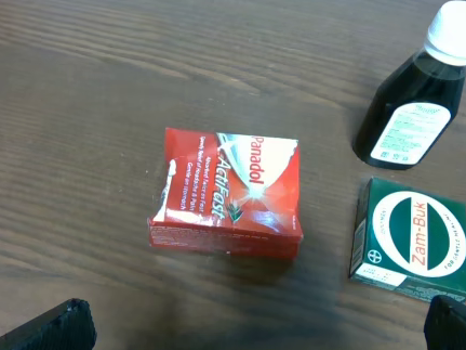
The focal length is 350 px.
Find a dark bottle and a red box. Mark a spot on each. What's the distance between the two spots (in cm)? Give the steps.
Dark bottle: at (415, 103), depth ≈ 21.0 cm
Red box: at (228, 211), depth ≈ 19.2 cm
Offset in the image plane ≈ 12.8 cm
Depth offset = 21.0 - 19.2 = 1.8 cm
Total distance = sqrt(offset in the image plane^2 + depth offset^2) = sqrt(12.8^2 + 1.8^2) = 12.9 cm
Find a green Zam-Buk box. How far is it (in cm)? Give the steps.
Pixel: (411, 245)
Opposite edges: (403, 293), (431, 195)
Span in pixels = sqrt((431 - 403)^2 + (293 - 195)^2) = 102 px
Real span ≈ 6.3 cm
Distance from the camera = focal length * real span / span in pixels = 350 * 6.3 / 102 = 21.6 cm
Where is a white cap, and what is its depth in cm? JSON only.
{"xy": [463, 26], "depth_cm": 17.9}
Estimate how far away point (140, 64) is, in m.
0.300
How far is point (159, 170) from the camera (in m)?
0.241
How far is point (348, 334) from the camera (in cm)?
19.3
